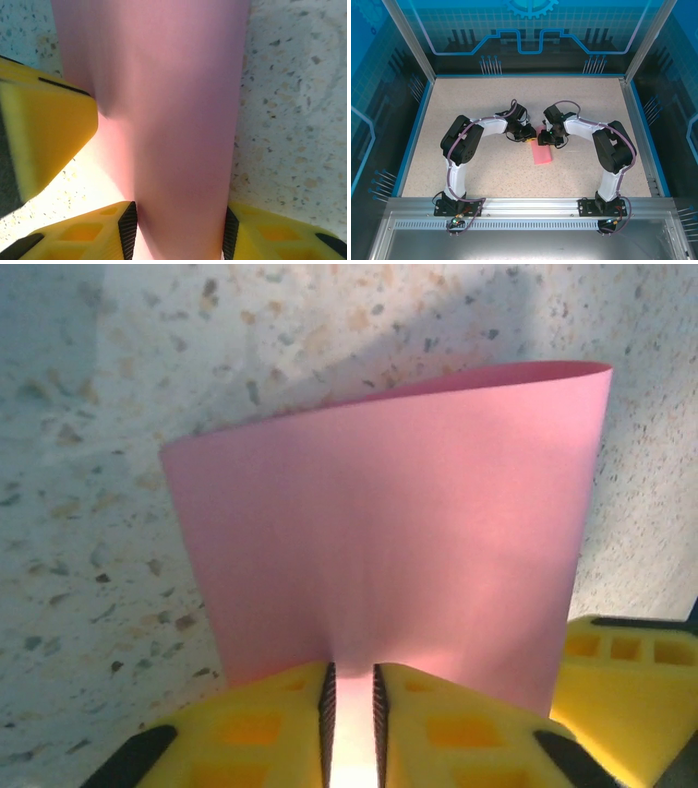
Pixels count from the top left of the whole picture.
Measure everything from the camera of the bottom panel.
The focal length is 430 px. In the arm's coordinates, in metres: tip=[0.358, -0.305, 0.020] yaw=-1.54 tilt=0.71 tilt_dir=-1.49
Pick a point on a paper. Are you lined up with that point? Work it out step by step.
Paper: at (382, 516)
Spot straight below the gripper: (353, 680)
Error right in the picture ≈ 0.007 m
Error up in the picture ≈ 0.037 m
Picture right, in the arm's axes = (cos(yaw), sin(yaw)) = (cos(-1.54), sin(-1.54)) = (0.031, -1.000)
Picture up, in the arm's axes = (-sin(yaw), cos(yaw)) = (1.000, 0.031)
Move = error right × picture right + error up × picture up = 0.007 × (0.031, -1.000) + 0.037 × (1.000, 0.031) = (0.037, -0.006) m
New position = tip + move = (0.358, -0.305) + (0.037, -0.006) = (0.395, -0.311) m
Length of the move = √(0.037² + (-0.006)²) = 0.037 m
Lined up (within 0.02 m)? 0.037 ≥ 0.02, so no
